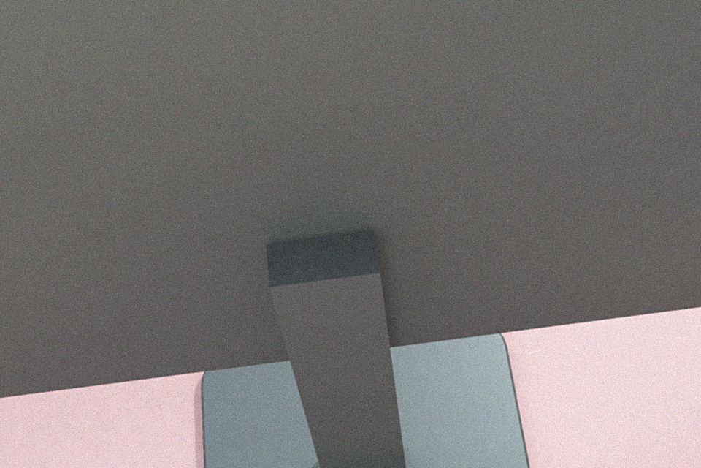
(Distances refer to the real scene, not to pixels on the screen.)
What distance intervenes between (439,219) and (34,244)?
200 millimetres

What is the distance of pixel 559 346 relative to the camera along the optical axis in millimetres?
899

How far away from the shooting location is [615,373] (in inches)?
34.80

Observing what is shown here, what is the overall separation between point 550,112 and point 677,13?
0.07 metres

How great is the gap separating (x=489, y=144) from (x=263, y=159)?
0.10 meters

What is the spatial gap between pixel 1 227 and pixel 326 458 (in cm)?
29.2

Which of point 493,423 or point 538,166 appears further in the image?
point 493,423

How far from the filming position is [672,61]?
546 millimetres

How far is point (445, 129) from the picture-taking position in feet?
1.87

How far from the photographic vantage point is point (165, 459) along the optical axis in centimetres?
87.9

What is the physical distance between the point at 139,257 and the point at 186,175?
0.241 ft

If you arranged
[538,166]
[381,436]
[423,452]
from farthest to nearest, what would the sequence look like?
[423,452]
[381,436]
[538,166]

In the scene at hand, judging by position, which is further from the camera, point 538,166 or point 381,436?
point 381,436

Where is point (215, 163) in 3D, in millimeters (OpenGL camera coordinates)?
(-61, 32, -575)

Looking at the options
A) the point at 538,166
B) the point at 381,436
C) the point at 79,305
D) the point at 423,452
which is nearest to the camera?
the point at 538,166

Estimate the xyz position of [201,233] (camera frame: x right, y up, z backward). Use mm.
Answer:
(-73, 0, -622)

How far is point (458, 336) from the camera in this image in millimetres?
738

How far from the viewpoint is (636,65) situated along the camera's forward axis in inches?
21.49

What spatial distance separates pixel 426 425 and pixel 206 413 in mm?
154

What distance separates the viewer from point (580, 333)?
0.90 metres

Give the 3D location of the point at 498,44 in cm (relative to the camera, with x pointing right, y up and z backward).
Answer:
(6.2, 7.9, -52.5)

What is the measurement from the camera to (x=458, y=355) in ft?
2.92

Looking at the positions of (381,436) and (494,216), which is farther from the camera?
(381,436)
